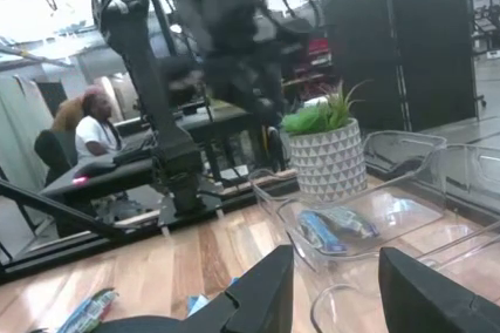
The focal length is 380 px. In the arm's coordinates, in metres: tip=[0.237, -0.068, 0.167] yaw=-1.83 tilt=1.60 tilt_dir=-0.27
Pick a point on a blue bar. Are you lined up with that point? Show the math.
Blue bar: at (323, 232)
Spot straight below the gripper: below the picture
Gap right in the picture: about -0.009 m
Gap up in the picture: about 0.392 m
Picture right, in the arm's axes = (cos(yaw), sin(yaw)) = (cos(-1.83), sin(-1.83)) = (-0.256, -0.967)
Picture up, in the arm's axes = (-sin(yaw), cos(yaw)) = (0.967, -0.256)
Move = gap right * picture right + gap up * picture up = -0.009 * (-0.256, -0.967) + 0.392 * (0.967, -0.256) = (0.381, -0.092) m
Target = tip + move = (0.237, -0.068) + (0.381, -0.092) = (0.618, -0.160) m
Length of the move = sqrt(0.381^2 + (-0.092)^2) = 0.392 m
Lined up (within 0.02 m)? 0.392 >= 0.02, so no
